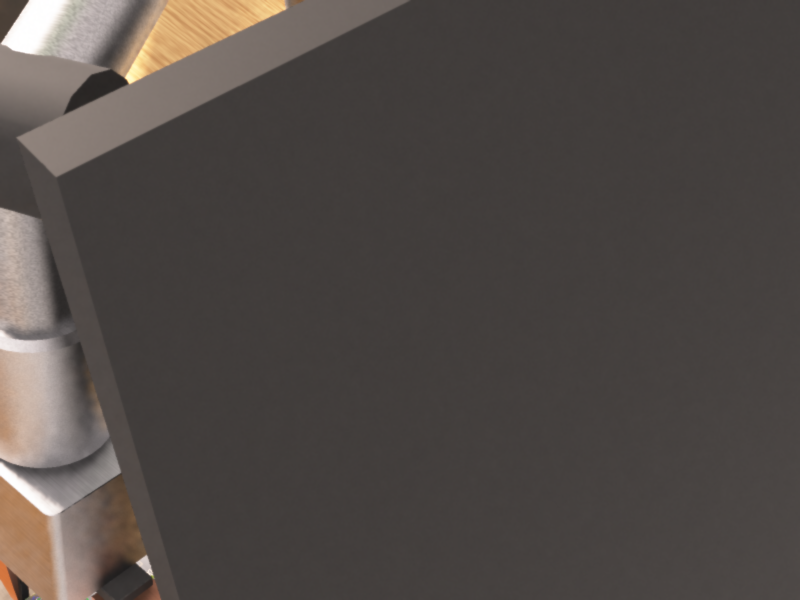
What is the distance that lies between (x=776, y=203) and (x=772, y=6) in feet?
0.48

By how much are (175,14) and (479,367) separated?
874 millimetres

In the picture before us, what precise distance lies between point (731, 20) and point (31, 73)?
0.27 meters

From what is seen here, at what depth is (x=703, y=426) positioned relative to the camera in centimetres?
73.8

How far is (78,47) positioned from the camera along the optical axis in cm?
39.6

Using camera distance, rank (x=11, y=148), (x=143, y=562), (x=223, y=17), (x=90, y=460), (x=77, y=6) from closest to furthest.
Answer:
(x=11, y=148), (x=77, y=6), (x=90, y=460), (x=143, y=562), (x=223, y=17)

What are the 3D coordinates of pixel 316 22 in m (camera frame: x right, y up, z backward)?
(-0.023, 0.077, -0.341)

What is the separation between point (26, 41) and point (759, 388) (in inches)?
20.83

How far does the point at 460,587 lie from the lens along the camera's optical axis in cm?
62.3

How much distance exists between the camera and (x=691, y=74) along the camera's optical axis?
1.580 feet

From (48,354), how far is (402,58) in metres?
0.17

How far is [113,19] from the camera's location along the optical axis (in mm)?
409

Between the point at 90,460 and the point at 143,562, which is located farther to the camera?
the point at 143,562

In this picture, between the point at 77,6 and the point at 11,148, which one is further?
the point at 77,6

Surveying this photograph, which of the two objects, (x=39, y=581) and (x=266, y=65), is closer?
(x=266, y=65)

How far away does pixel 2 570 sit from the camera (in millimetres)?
574

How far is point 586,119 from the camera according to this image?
1.470ft

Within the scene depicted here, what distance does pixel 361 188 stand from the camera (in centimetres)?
38.2

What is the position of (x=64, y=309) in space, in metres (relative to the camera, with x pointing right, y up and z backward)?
(-0.116, -0.003, -0.426)

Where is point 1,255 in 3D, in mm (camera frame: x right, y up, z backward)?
(-131, 15, -405)

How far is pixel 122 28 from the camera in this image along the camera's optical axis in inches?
16.21

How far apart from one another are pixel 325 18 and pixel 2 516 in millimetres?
250

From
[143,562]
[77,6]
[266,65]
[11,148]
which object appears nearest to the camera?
[266,65]
